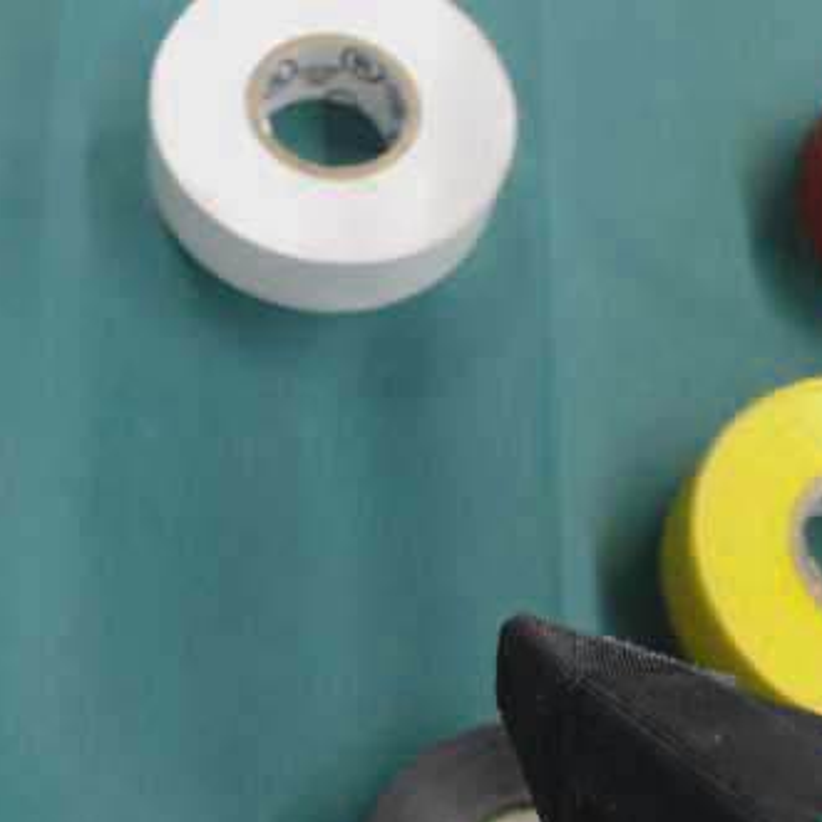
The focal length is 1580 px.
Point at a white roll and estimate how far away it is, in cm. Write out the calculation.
Pixel: (309, 237)
Edges: (150, 156), (512, 156)
Apparent size = 512 - 150 = 362 px
Real size: about 7.3 cm
Distance = focal length * real size / apparent size = 1580 * 7.3 / 362 = 31.9 cm
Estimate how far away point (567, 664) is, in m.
0.14
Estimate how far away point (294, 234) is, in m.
0.31
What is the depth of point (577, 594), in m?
0.31
